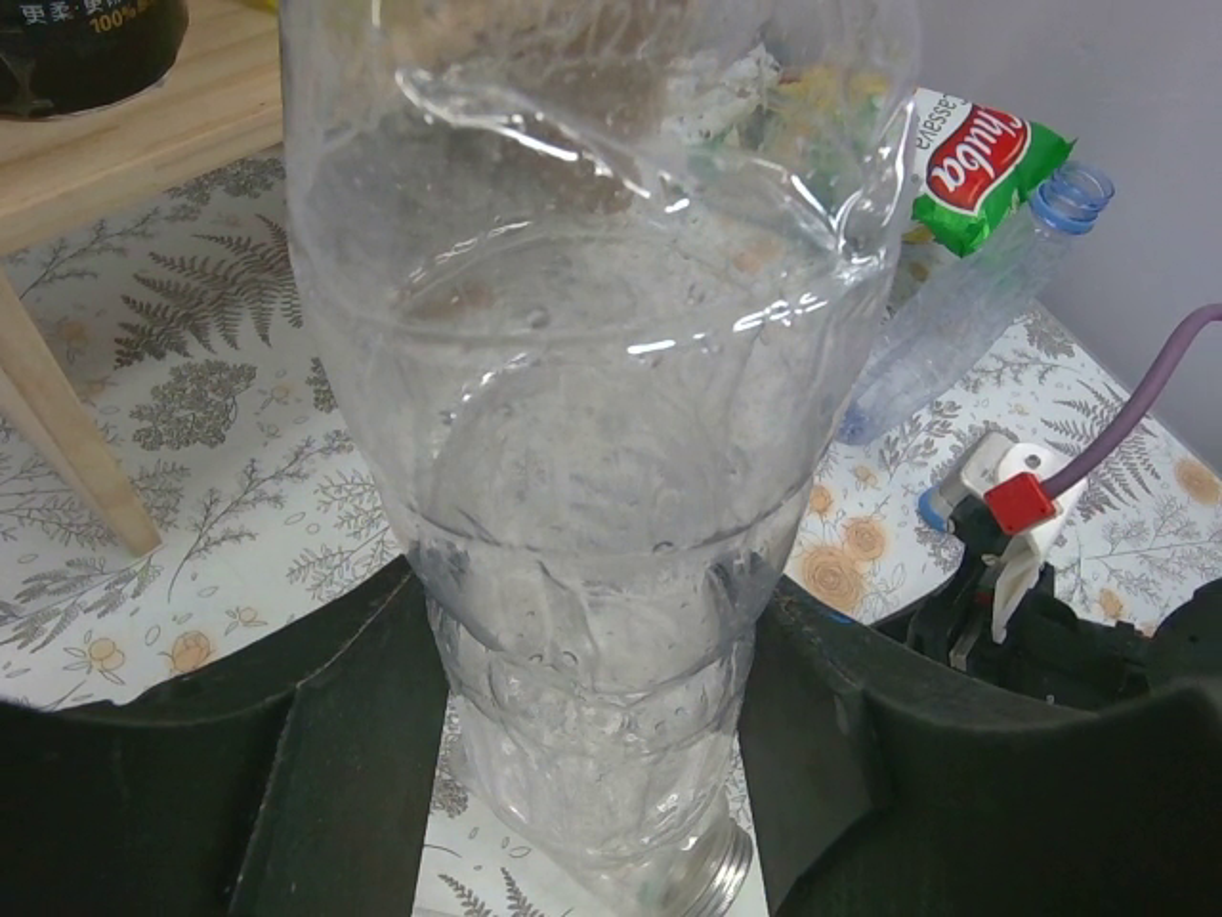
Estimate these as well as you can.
### would the bottle at <948, 325> be more than 4 in across
[A] No [B] Yes
[A]

### How long is the bottle at <948, 325>, as best you can tell?
[A] 6 in [B] 9 in
[B]

